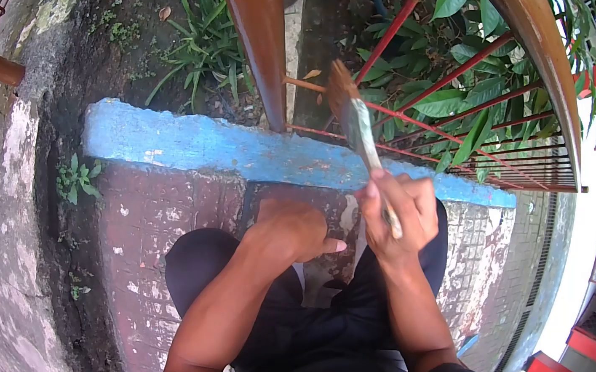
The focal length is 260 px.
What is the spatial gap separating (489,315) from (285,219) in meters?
2.992

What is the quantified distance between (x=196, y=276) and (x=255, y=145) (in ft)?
1.144

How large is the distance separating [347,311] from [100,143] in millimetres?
610

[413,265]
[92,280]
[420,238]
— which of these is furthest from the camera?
[92,280]

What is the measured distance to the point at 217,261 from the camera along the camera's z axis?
1.176ft

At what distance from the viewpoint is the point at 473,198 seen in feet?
4.010

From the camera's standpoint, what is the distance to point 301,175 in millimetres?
686

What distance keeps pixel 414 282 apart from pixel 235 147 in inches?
18.32

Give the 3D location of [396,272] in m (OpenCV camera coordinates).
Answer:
(0.134, 0.118, 0.321)

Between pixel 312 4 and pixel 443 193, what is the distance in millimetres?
1223

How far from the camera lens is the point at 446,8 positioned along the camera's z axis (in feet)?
0.778

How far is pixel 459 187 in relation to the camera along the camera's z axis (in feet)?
3.683

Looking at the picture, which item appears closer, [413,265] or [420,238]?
[420,238]

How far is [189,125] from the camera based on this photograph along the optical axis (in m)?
0.533

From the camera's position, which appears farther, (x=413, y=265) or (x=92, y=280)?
(x=92, y=280)

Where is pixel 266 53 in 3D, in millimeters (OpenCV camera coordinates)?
(-31, -135, 238)

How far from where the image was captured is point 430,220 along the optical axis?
0.250m

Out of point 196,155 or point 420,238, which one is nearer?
point 420,238

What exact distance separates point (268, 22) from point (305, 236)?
21.6cm

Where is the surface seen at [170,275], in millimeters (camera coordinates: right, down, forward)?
(-195, 142, 352)

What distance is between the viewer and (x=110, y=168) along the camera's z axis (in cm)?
50.1

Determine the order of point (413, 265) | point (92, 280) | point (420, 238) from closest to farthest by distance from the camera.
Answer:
point (420, 238) < point (413, 265) < point (92, 280)

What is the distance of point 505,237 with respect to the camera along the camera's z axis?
1.832m
